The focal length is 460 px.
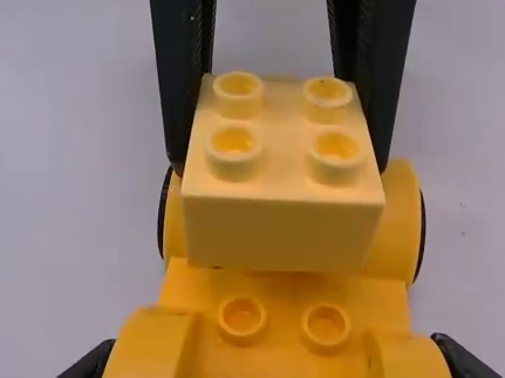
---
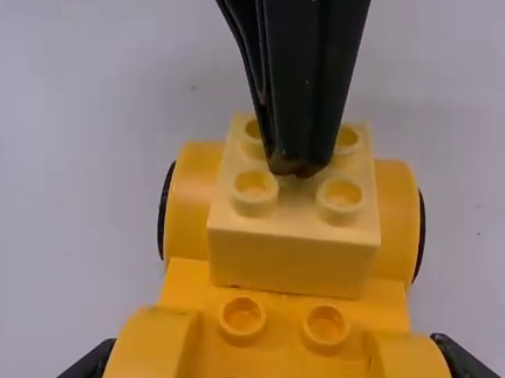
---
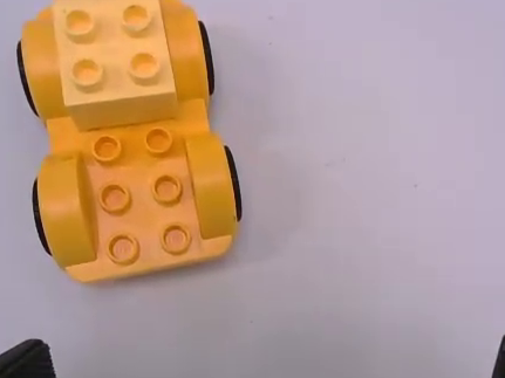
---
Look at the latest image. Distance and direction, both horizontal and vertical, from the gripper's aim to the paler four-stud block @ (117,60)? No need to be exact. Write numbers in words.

Left by five centimetres, then up by five centimetres

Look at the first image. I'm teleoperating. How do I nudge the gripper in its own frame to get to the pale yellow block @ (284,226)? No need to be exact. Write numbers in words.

Right by zero centimetres, then up by three centimetres, then back by zero centimetres

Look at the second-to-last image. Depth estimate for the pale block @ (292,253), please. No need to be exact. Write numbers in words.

Nine centimetres

